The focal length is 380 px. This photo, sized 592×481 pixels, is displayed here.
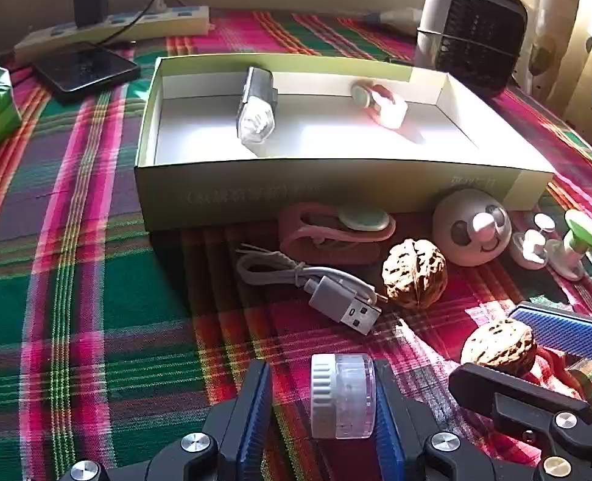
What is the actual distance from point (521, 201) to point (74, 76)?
1.231 ft

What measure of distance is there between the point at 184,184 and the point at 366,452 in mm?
125

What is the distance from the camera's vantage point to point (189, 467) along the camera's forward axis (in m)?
0.066

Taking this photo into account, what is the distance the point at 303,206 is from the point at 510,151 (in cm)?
17.7

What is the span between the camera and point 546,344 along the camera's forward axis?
13.4 centimetres

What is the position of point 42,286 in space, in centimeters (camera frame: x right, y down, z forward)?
(-11.4, 1.8, 14.0)

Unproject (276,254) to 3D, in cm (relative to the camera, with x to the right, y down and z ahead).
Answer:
(-0.8, 0.5, 14.7)

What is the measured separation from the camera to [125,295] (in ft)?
0.470

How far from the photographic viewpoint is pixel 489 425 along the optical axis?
0.119 meters

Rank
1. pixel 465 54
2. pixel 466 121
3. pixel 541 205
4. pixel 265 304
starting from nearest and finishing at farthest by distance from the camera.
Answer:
pixel 265 304 → pixel 541 205 → pixel 466 121 → pixel 465 54

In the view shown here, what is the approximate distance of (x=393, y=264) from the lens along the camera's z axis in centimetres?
14.9

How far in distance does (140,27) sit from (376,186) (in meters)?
0.376

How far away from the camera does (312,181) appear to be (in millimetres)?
166

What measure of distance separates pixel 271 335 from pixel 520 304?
111 millimetres

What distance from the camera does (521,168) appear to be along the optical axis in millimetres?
190

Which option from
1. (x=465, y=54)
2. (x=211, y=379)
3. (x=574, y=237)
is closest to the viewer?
(x=211, y=379)

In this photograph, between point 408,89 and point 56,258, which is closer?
point 56,258

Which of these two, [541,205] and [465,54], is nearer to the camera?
[541,205]

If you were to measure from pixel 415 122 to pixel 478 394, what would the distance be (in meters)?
0.229

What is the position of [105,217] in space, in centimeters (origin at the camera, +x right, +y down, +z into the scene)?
(-9.5, -1.3, 17.1)

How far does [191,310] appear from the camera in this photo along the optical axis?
14.3cm

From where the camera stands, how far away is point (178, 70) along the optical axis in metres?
0.246
